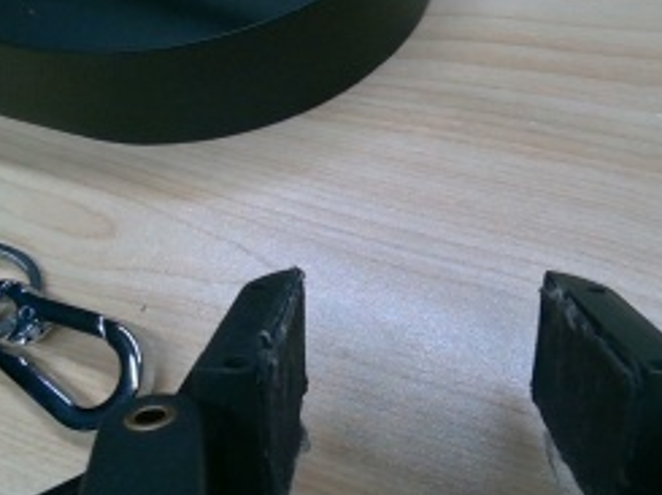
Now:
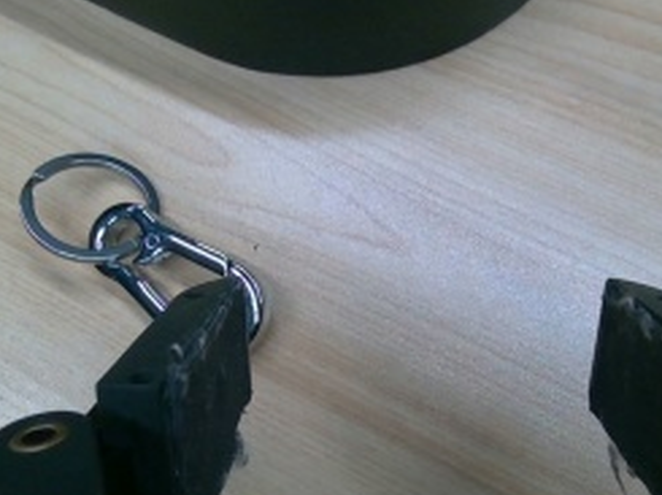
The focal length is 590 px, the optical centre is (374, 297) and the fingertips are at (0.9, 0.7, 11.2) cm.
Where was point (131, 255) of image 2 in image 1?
[7, 332]
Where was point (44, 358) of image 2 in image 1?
out of view
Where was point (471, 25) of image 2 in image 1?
[344, 69]
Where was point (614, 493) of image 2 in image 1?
out of view
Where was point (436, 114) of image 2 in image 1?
[322, 156]
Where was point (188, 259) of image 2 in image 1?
[75, 328]
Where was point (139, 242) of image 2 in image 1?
[16, 317]
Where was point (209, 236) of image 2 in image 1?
[93, 305]
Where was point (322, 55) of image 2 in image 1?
[200, 116]
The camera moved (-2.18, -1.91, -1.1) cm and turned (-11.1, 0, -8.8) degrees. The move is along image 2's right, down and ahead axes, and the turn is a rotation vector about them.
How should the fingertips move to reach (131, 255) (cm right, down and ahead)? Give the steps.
Same point in image 1: (7, 332)
Lens distortion: small
With the camera's turn undone = (7, 332) rotated by (11.1, 0, 8.8) degrees = (9, 160)
Parallax in x = 9 - 131 = -122 px
Pixels from centre = 9 - 374 = -365 px
Depth = (focal length * move right - pixels from centre * move ahead) / parallax = (590 * (-2.18) - (-365) * (-1.1)) / (-122) = (-1286.2 - 401.5) / (-122) = -1687.7 / (-122) = 13.8 cm
Right of the camera = (x - centre x) * depth / focal length = (131 - 374) * 13.8 / 590 = -5.7 cm
Down from the camera = (y - centre y) * depth / focal length = (255 - 297) * 13.8 / 590 = -1.0 cm
From the fingertips = (right, down, depth) - fingertips = (-5.7, -1.0, 13.8) - (0.9, 0.7, 11.2) = (-6.6, -1.7, 2.6) cm
Between the fingers? no
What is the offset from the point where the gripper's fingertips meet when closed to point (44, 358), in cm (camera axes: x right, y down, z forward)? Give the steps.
Same point in image 1: out of view, so can't triangulate
Estimated depth: about 13.4 cm
Right of the camera = (x - centre x) * depth / focal length = (44 - 374) * 13.4 / 590 = -7.5 cm
Down from the camera = (y - centre y) * depth / focal length = (358 - 297) * 13.4 / 590 = 1.4 cm
From the fingertips = (right, down, depth) - fingertips = (-7.5, 1.4, 13.4) - (0.9, 0.7, 11.2) = (-8.4, 0.7, 2.2) cm
Between the fingers? no
